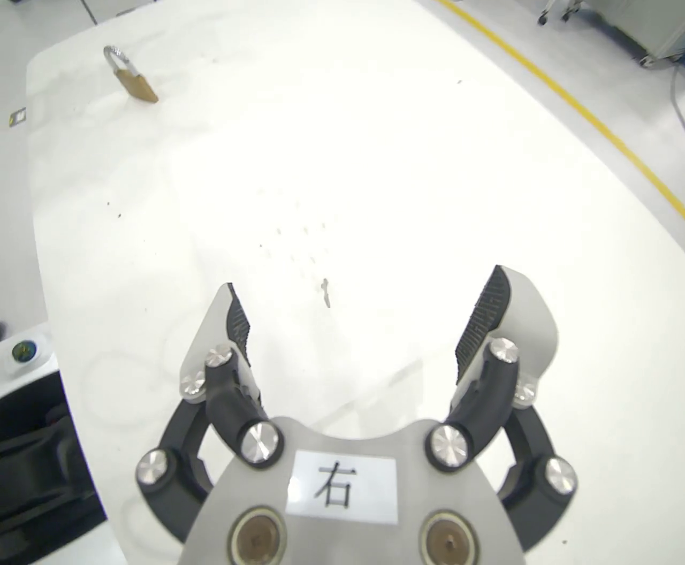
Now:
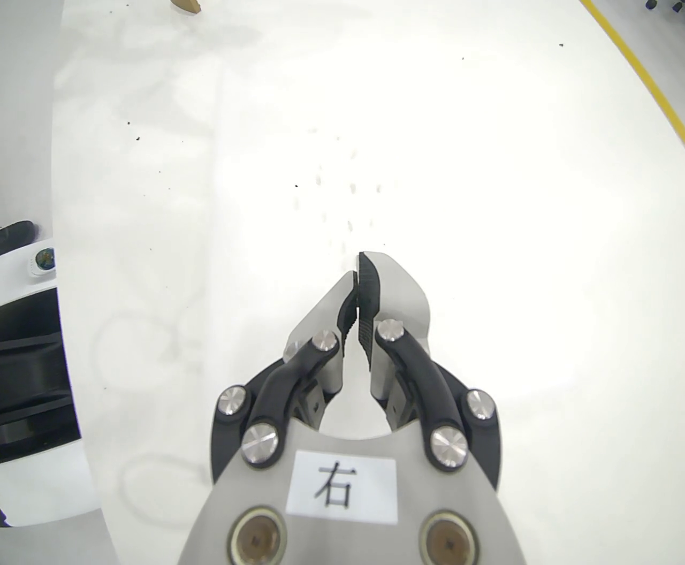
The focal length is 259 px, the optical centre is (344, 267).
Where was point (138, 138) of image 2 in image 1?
[119, 215]
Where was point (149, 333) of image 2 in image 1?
[151, 383]
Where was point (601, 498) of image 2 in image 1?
[584, 443]
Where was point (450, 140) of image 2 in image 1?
[381, 171]
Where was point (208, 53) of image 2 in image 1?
[169, 135]
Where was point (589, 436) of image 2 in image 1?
[554, 389]
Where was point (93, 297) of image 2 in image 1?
[95, 361]
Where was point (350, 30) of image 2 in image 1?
[285, 99]
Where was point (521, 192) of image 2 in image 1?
[446, 201]
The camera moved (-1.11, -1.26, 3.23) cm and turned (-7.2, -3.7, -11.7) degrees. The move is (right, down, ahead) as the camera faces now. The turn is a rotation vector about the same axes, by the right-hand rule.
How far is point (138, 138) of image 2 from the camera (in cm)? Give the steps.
Same point in image 1: (119, 215)
Lens distortion: too large to triangulate
Estimated depth: about 21.1 cm
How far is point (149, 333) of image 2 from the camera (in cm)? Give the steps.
Same point in image 1: (151, 383)
Lens distortion: too large to triangulate
Estimated depth: about 17.4 cm
